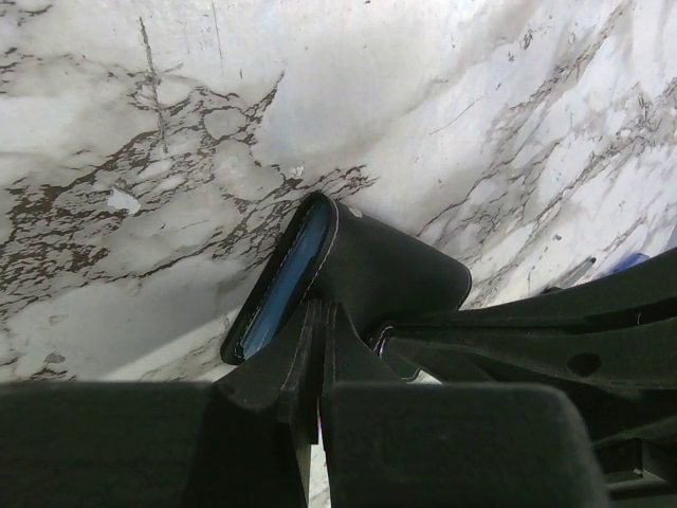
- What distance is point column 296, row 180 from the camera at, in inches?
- Looks like 6in.
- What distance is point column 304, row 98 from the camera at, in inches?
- Looks like 5in.
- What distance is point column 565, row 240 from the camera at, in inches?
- Looks like 13in.
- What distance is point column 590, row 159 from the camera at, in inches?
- Looks like 11in.
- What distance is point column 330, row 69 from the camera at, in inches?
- Looks like 5in.
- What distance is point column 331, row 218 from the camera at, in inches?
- Looks like 6in.
